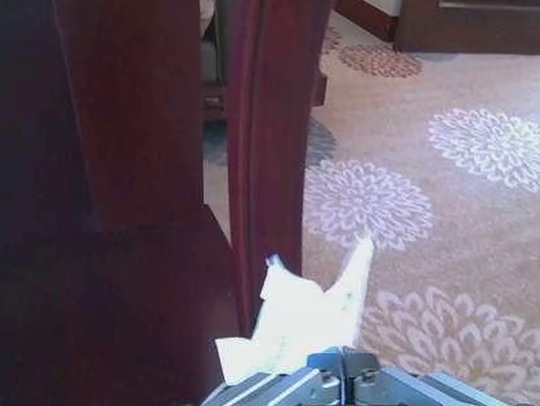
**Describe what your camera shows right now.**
My gripper is at the bottom of the view, with a crumpled white piece of paper or tissue at its tip. Dark reddish-brown wooden furniture fills the left side, and a beige carpet with large flower patterns covers the floor on the right. More dark wood can be seen in the background.

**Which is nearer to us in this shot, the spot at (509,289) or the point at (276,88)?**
the point at (276,88)

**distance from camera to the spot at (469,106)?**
1516 mm

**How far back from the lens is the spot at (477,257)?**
965 mm

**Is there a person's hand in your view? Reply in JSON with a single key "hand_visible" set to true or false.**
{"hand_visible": false}

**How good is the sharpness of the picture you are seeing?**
The picture is rather soft and grainy, with little fine detail.

